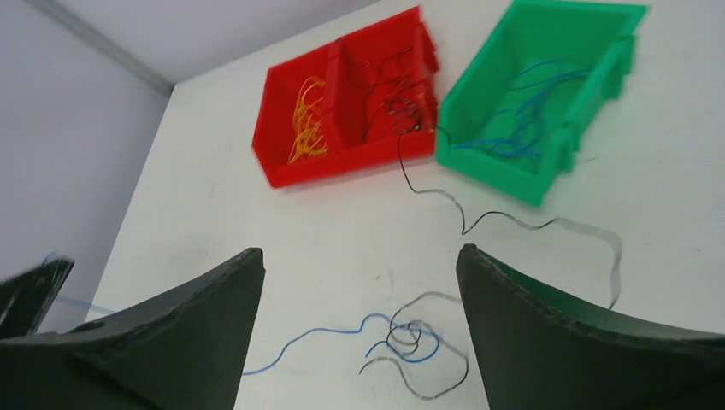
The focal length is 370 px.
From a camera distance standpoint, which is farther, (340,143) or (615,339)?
(340,143)

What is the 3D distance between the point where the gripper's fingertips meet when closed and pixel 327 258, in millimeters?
311

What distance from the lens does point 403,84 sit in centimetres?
49.4

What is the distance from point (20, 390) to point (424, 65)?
42.1 centimetres

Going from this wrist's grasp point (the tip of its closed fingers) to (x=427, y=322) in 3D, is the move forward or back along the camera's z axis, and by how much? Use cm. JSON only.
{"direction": "forward", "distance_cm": 21.9}

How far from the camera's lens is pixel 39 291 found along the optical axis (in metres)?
0.320

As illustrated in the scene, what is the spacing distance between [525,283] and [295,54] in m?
0.662

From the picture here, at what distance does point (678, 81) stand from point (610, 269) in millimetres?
194

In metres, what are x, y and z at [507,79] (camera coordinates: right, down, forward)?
(0.164, -0.146, 0.417)

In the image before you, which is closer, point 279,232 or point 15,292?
point 15,292

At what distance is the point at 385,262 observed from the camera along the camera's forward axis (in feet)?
1.365

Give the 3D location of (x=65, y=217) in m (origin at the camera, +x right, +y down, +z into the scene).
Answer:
(-0.571, 0.017, 0.700)

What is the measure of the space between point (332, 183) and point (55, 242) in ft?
1.872

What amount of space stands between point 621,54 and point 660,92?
0.259 ft

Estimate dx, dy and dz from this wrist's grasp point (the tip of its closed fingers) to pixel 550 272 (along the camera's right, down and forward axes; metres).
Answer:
(0.171, 0.040, 0.183)

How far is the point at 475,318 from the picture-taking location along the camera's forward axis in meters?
0.125

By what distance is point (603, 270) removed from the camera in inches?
12.35

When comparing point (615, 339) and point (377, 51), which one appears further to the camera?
point (377, 51)

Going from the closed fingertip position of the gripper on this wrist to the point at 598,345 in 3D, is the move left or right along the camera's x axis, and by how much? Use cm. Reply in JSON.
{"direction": "right", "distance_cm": 4.0}

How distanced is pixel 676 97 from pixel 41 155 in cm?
95.3

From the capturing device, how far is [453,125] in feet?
1.248

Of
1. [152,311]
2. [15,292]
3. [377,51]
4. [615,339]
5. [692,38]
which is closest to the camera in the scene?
[615,339]

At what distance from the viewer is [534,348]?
0.270 ft

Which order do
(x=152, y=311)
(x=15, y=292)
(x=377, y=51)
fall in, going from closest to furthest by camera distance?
(x=152, y=311)
(x=15, y=292)
(x=377, y=51)

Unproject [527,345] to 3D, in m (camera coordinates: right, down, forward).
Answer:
(0.038, 0.032, 0.086)

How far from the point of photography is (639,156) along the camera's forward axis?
1.093ft

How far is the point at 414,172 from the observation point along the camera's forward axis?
0.443 metres
